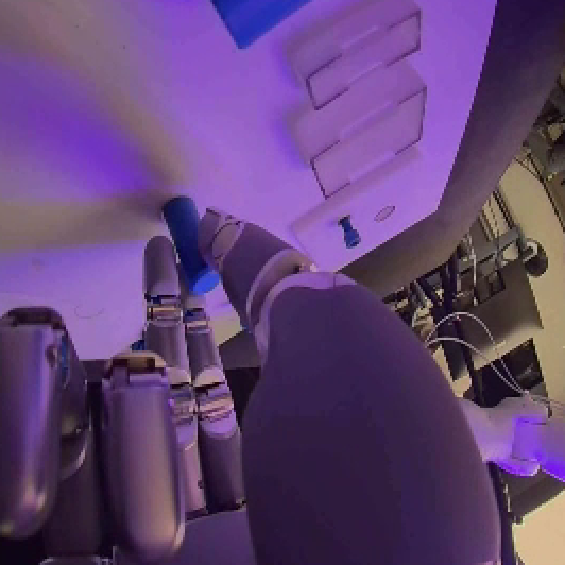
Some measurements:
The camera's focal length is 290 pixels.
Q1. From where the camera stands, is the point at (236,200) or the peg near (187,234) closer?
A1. The peg near (187,234)

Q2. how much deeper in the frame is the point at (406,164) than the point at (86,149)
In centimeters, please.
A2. 11.3 centimeters

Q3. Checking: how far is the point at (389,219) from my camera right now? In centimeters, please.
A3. 29.3 centimeters

